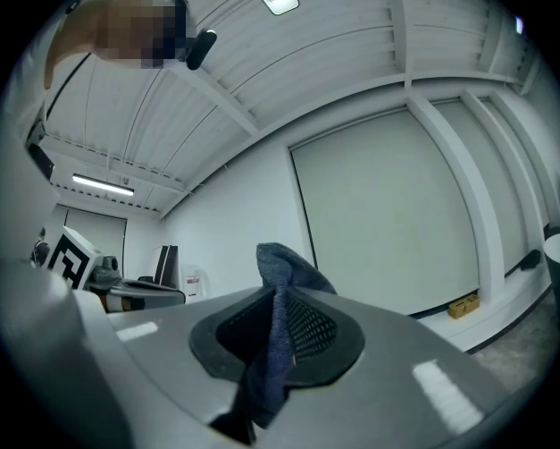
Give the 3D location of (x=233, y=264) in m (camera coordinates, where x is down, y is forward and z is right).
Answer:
(0.460, 1.469, -0.537)

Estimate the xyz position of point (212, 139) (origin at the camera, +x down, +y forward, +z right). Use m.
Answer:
(-1.099, 1.466, -0.891)

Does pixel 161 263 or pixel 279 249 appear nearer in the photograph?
pixel 279 249

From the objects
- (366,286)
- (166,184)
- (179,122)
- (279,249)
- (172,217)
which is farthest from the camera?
(172,217)

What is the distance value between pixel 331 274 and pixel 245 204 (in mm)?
1156

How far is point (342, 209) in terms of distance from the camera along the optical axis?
3.561 feet

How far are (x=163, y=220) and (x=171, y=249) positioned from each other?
4.724ft

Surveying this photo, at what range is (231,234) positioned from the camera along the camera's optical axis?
1545 millimetres

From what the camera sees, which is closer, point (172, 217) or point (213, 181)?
point (213, 181)

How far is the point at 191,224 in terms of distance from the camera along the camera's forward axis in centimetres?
209.5

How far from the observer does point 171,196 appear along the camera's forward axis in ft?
7.848

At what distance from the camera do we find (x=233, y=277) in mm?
1440

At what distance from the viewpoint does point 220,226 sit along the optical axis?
5.492 feet

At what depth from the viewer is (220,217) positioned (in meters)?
1.700

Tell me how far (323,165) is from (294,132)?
0.508m

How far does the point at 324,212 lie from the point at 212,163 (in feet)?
5.745

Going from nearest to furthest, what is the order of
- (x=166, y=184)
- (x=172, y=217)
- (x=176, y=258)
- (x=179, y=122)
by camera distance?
(x=179, y=122)
(x=166, y=184)
(x=176, y=258)
(x=172, y=217)

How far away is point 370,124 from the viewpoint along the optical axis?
1.032m

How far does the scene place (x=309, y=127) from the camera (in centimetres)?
122.4

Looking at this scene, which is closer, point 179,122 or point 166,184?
point 179,122

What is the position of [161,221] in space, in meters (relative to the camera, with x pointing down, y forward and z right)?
(-0.076, 2.921, -3.196)

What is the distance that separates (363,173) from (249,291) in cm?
131.2

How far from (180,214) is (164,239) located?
3.694ft
